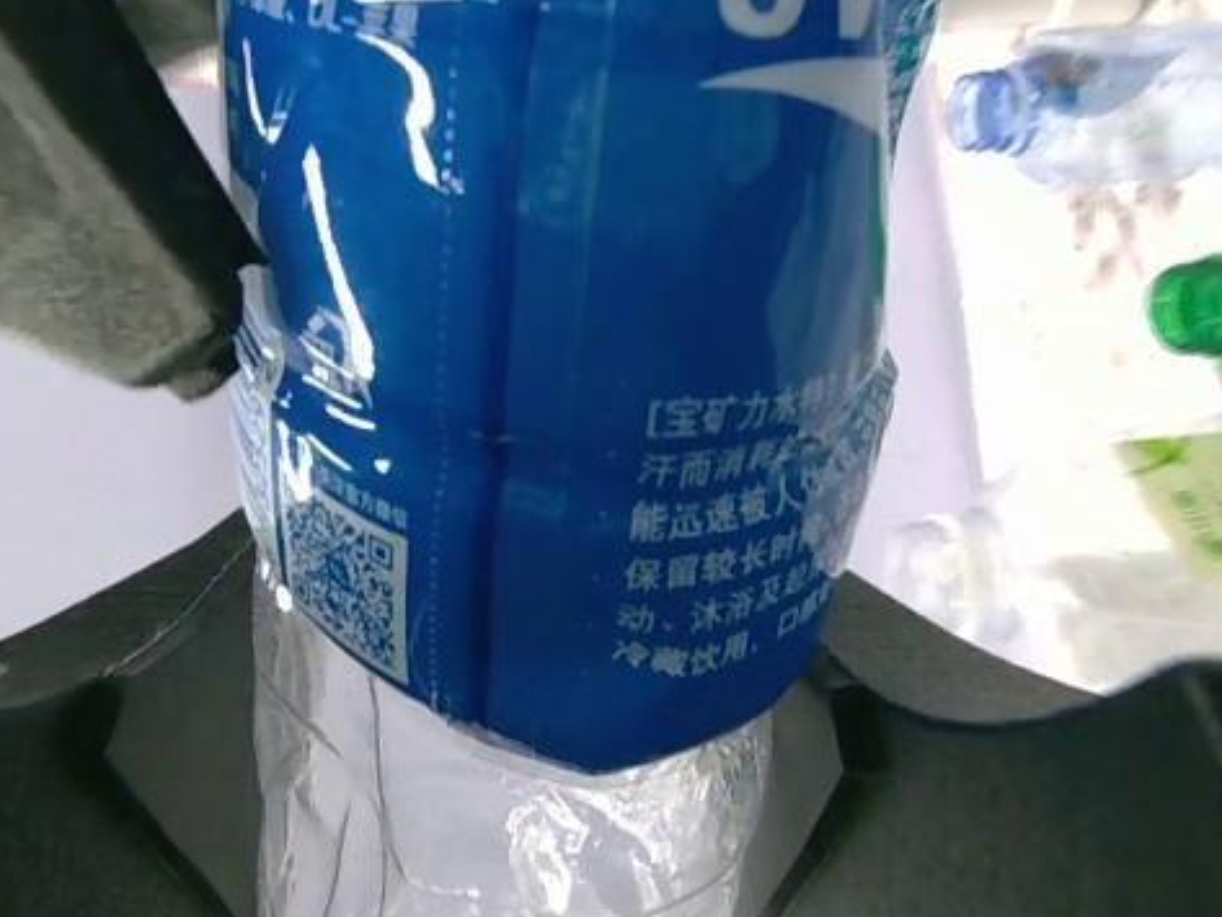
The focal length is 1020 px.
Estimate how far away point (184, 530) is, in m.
0.69
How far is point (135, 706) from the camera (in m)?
0.07
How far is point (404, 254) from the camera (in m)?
0.06
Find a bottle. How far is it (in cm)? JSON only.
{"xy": [1138, 102], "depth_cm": 34.3}
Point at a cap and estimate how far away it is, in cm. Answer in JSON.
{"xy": [1207, 306], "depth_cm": 29.0}
